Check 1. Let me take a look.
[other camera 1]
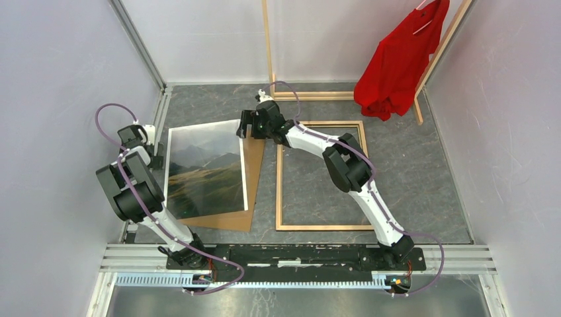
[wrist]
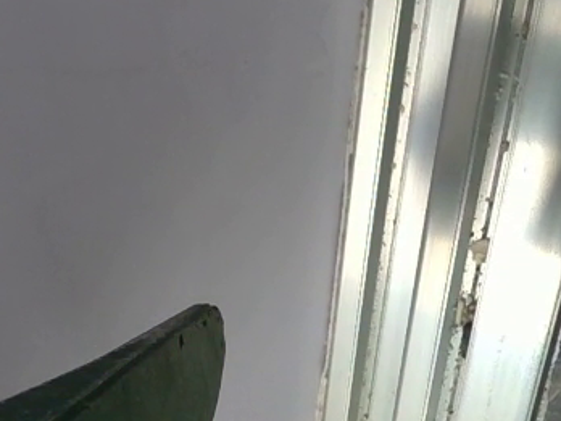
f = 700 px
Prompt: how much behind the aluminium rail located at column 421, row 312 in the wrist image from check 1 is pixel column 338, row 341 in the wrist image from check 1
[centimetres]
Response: 4.9

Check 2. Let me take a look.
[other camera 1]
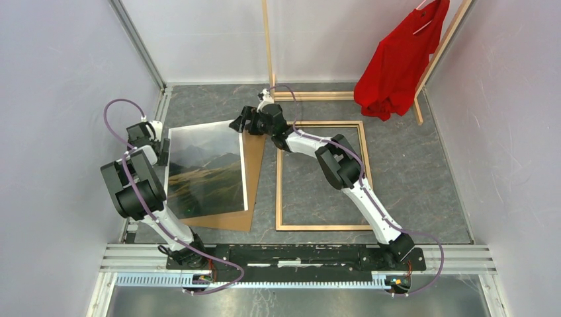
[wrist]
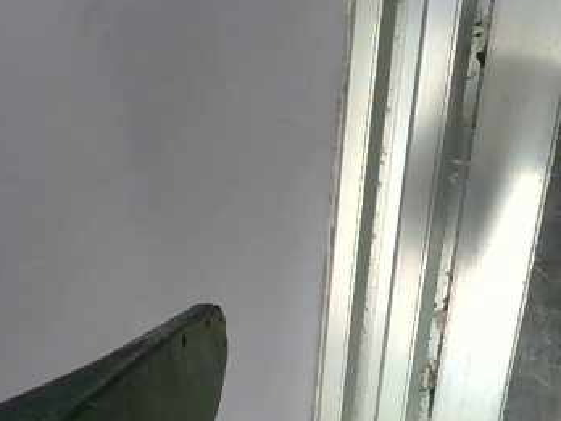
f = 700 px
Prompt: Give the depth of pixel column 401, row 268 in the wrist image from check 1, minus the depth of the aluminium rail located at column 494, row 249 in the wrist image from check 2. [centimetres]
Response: 5.0

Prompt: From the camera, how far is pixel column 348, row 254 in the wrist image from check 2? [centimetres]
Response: 24.1

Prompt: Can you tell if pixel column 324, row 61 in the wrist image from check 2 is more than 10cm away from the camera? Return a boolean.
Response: True

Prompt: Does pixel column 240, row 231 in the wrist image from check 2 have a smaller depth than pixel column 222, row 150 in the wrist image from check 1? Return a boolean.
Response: False

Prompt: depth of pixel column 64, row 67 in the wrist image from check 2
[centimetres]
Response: 15.0

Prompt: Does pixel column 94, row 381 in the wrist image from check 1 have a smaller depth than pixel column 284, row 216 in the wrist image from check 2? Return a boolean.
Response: True

